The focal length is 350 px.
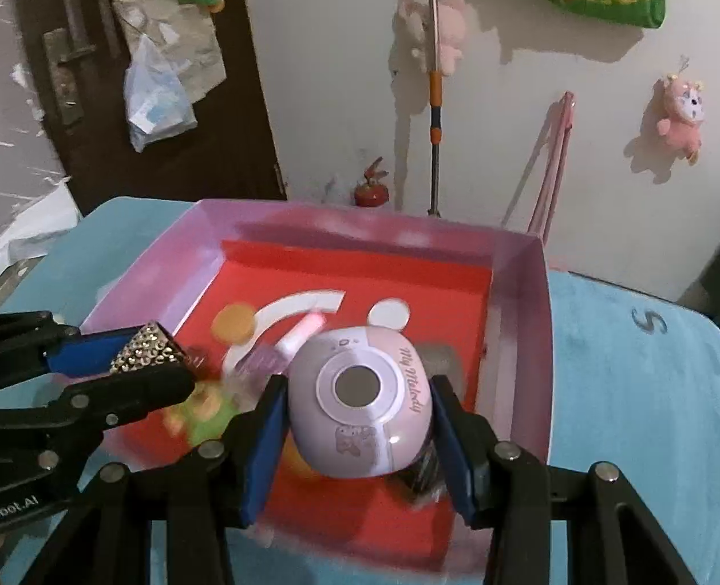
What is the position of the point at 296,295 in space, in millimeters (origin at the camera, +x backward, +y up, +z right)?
(-307, -2, -56)

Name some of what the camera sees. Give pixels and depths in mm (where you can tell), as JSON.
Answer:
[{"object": "orange disc", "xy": [234, 324], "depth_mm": 270}, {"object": "teal cloth", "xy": [643, 384], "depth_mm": 207}, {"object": "broom", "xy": [434, 87], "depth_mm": 810}, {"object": "dark door", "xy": [82, 41]}, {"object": "green toy", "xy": [205, 413], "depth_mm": 198}]

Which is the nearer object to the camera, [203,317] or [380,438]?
[380,438]

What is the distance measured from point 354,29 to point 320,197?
0.733 meters

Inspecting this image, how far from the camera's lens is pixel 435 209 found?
1.063 meters

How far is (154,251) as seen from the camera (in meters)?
0.274

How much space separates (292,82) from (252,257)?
107.7cm

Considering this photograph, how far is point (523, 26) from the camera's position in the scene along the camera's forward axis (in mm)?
678

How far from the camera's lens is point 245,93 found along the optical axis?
42.85 inches

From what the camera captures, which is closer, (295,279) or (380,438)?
(380,438)

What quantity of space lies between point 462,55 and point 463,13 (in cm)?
13.3

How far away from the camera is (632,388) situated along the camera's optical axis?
0.207 metres

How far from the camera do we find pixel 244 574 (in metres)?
0.152

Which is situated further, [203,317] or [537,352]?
[203,317]

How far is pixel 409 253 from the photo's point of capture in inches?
11.23

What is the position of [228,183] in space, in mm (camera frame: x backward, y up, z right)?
(-1166, 395, -477)

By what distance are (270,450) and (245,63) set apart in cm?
133.6

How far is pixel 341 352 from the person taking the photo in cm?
10.8
